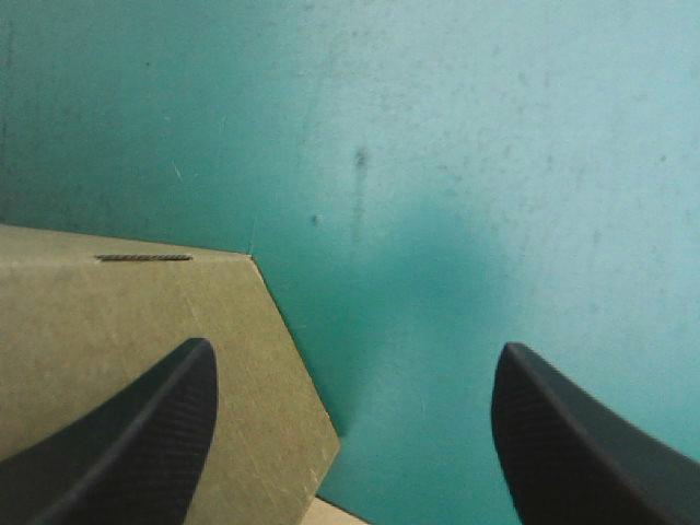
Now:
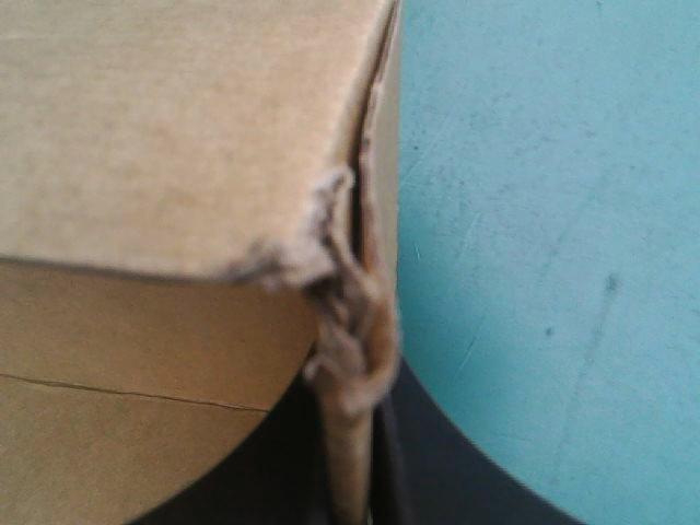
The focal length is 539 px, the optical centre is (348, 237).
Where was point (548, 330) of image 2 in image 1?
[313, 219]
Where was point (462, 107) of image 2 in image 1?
[181, 11]
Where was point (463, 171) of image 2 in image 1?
[198, 79]
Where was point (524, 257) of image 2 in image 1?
[276, 153]
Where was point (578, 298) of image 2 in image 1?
[333, 180]
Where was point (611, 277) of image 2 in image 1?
[359, 152]
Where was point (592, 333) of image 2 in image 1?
[352, 211]
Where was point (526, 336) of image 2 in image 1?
[295, 230]
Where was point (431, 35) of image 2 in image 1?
out of view
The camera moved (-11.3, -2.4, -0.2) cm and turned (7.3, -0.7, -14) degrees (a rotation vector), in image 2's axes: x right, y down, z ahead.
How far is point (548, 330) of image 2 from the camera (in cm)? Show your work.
Same point in image 1: (313, 219)
Lens distortion: small
Corrected for the turn = (313, 219) rotated by (-7.3, 0.7, 14) degrees = (316, 280)
Parallax in x = 316 - 548 = -232 px
Pixels from centre = 316 - 348 = -32 px
Depth = (focal length * move right - pixels from centre * move ahead) / parallax = (539 * (-11.3) - (-32) * (-0.2)) / (-232) = (-6090.7 - 6.4) / (-232) = -6097.1 / (-232) = 26.3 cm
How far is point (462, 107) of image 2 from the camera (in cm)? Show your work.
Same point in image 1: (181, 11)
Lens distortion: small
Corrected for the turn = (181, 11) rotated by (-7.3, 0.7, 14) degrees = (244, 57)
Parallax in x = 244 - 462 = -218 px
Pixels from centre = 244 - 348 = -104 px
Depth = (focal length * move right - pixels from centre * move ahead) / parallax = (539 * (-11.3) - (-104) * (-0.2)) / (-218) = (-6090.7 - 20.8) / (-218) = -6111.5 / (-218) = 28.0 cm
